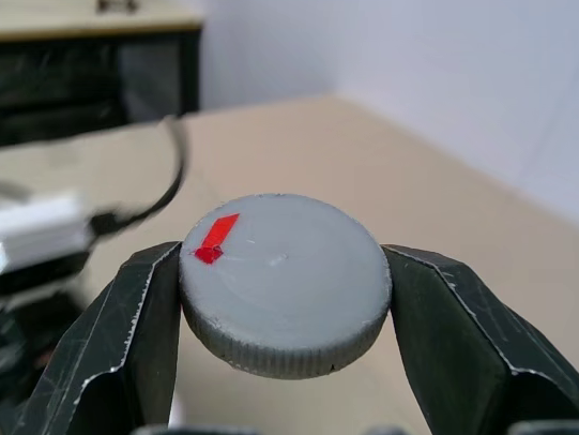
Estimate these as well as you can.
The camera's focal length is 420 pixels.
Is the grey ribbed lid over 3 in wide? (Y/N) N.
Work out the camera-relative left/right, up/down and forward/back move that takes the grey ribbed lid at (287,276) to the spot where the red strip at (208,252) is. Left: 0.7 in, up: 0.2 in, forward: 0.2 in.
